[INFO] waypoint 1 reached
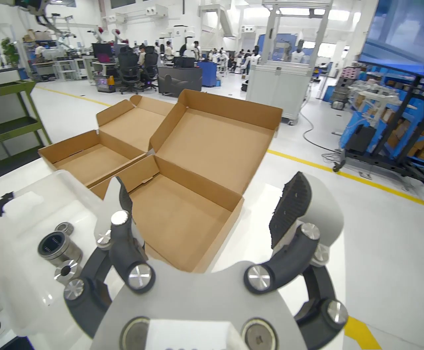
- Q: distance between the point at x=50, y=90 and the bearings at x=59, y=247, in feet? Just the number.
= 18.2
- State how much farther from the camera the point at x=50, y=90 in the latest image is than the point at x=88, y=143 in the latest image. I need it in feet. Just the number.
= 10.4
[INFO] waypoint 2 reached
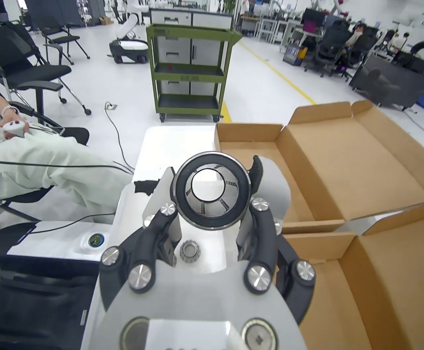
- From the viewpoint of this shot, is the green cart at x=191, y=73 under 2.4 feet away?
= no
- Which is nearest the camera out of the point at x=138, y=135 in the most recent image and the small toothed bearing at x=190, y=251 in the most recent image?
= small toothed bearing at x=190, y=251 in the most recent image
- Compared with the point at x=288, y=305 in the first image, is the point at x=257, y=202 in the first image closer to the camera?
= no
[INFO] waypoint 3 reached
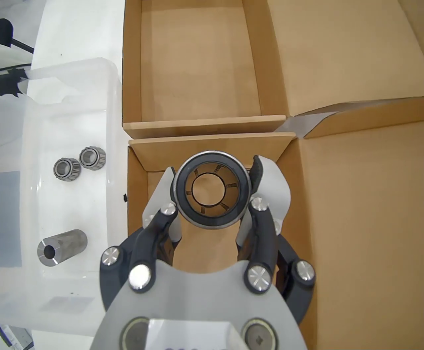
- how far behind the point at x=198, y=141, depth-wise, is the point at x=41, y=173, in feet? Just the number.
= 0.2
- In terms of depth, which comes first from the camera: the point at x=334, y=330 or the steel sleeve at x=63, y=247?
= point at x=334, y=330
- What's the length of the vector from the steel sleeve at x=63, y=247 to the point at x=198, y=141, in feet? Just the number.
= 0.7
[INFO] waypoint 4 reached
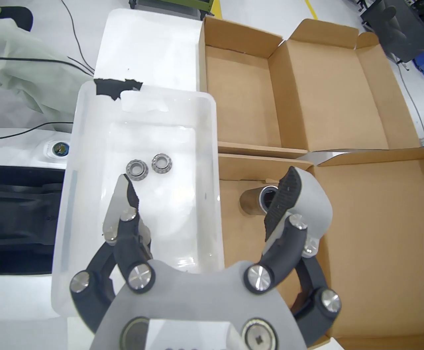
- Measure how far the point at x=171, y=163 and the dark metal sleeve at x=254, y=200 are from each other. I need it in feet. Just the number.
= 0.5
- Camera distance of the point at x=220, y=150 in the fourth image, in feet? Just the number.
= 0.9
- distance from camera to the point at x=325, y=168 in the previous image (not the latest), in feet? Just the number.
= 0.6
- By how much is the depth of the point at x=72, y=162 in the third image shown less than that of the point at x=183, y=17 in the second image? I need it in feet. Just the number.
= 3.4
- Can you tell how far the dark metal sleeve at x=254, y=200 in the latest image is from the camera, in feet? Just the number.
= 0.9
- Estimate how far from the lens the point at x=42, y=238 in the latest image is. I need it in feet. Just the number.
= 1.6
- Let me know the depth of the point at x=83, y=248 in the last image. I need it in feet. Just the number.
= 0.8
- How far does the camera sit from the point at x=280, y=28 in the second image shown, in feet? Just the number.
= 14.4
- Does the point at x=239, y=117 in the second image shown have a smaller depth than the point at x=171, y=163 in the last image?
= no
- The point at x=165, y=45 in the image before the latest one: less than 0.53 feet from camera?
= no
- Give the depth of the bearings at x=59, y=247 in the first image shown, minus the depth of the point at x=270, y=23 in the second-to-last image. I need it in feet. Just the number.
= 0.2
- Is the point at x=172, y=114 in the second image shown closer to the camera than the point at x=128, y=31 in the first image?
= yes
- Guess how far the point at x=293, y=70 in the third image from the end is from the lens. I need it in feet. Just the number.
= 10.4
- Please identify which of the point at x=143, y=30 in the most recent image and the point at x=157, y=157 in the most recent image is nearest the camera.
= point at x=157, y=157 in the most recent image
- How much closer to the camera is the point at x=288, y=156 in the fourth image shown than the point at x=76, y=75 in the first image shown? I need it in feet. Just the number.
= 14.2
